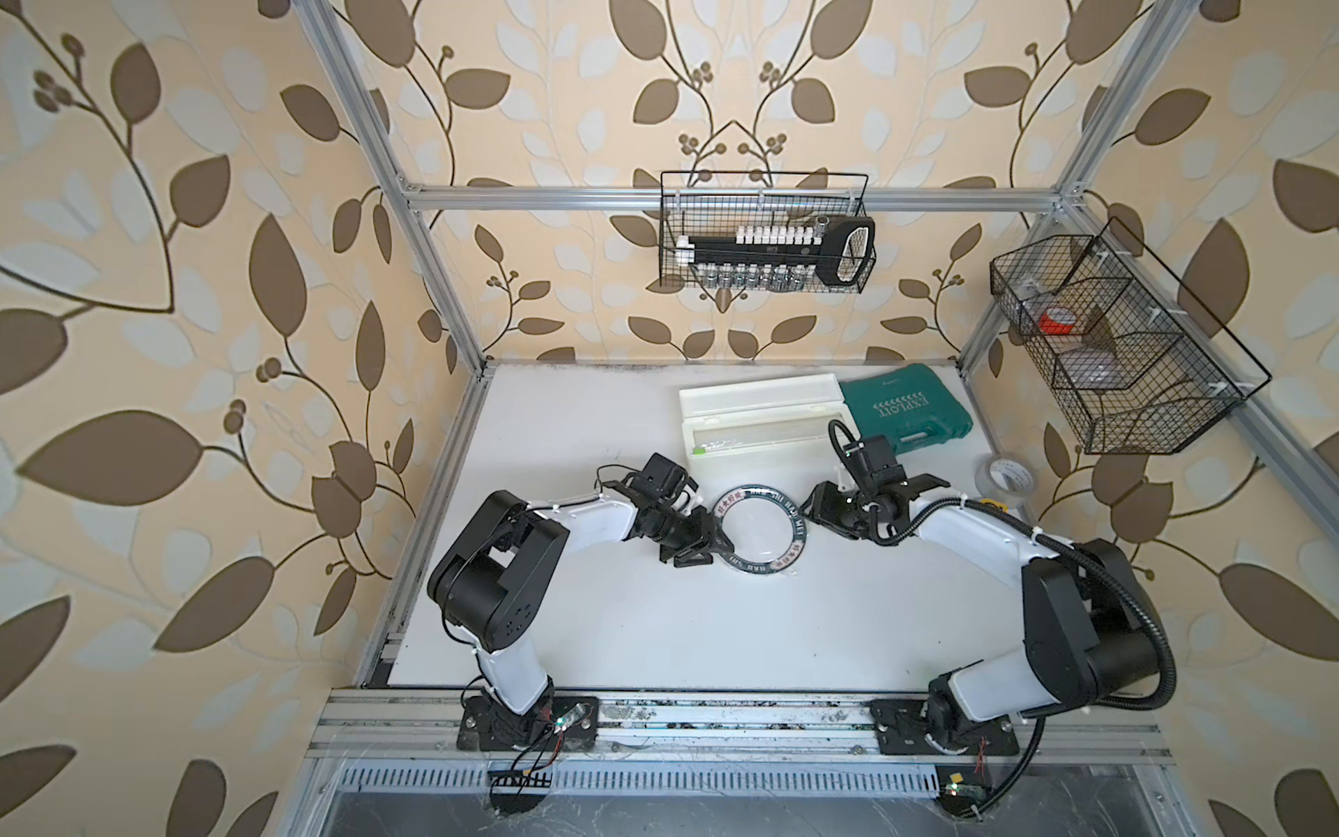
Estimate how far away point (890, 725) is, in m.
0.75
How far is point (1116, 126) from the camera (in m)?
0.82
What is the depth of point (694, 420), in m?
1.03
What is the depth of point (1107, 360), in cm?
80.2
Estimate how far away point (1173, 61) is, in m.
0.74
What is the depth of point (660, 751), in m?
0.74
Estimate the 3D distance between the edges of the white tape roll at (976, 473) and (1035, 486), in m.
0.11
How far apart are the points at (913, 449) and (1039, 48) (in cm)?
68.4
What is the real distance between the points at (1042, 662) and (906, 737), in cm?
35.4
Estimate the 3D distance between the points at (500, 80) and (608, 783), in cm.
106.1
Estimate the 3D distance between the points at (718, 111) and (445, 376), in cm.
79.4
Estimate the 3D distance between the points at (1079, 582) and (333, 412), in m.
0.99
